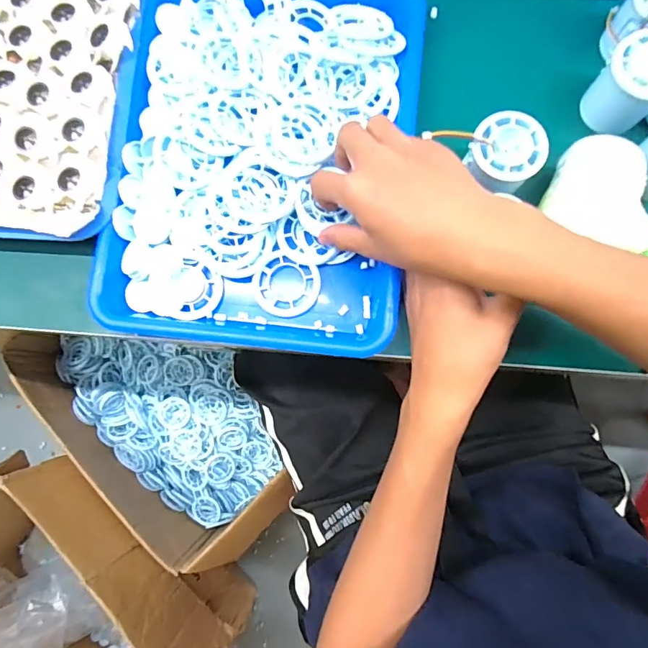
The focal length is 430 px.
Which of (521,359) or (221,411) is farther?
(221,411)

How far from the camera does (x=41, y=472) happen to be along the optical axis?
71.0cm

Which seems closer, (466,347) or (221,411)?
(466,347)

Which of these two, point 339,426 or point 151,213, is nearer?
point 151,213

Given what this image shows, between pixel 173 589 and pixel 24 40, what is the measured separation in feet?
2.671

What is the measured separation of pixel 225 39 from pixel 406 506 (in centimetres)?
41.0

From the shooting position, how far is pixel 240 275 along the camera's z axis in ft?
1.192

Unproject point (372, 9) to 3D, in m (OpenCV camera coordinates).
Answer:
(0.043, -0.280, 0.389)

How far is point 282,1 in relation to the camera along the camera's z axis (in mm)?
392

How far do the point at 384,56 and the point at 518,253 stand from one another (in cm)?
23.4

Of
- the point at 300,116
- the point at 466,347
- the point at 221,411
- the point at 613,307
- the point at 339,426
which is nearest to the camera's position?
the point at 613,307

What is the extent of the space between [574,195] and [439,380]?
0.181 m

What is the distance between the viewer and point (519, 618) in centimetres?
29.7

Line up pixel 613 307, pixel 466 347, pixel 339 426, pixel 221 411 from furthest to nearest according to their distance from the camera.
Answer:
pixel 221 411 → pixel 339 426 → pixel 466 347 → pixel 613 307

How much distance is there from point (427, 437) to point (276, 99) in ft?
0.984

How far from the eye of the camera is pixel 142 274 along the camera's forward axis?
361 mm

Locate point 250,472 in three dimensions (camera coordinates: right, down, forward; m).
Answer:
(-0.144, 0.290, 0.832)

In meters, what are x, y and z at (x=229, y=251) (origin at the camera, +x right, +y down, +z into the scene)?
(-0.079, -0.060, 0.357)

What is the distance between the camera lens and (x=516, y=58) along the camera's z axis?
0.411 metres

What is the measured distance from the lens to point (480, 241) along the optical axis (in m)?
0.252

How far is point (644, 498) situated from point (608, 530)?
662 millimetres

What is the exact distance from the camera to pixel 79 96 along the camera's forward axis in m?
0.369

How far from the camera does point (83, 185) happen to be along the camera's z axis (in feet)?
1.185
